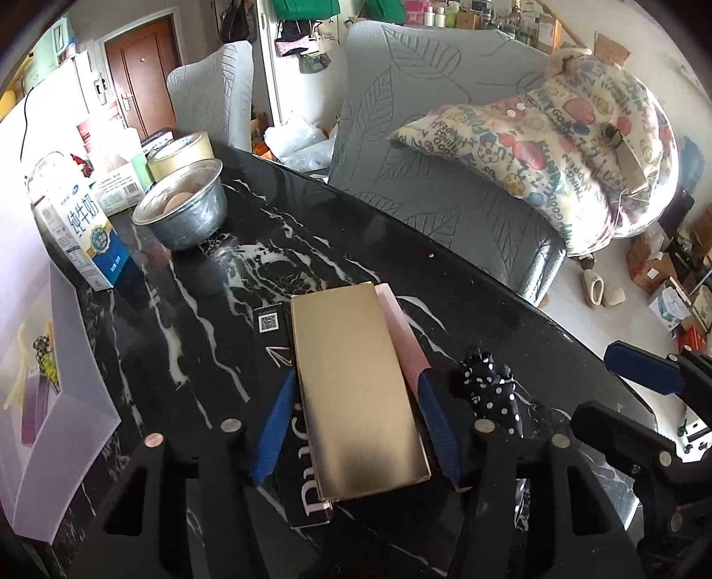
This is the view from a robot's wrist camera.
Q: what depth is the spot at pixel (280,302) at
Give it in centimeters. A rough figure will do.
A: 18 centimeters
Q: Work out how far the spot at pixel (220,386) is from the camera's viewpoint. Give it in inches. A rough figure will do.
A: 6 inches
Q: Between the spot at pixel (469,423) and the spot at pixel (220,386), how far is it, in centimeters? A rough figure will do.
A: 14 centimeters
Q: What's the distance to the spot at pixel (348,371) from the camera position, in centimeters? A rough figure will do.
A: 12 centimeters
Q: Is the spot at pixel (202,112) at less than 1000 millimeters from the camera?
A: yes
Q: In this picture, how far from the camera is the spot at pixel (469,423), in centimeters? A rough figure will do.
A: 8 centimeters
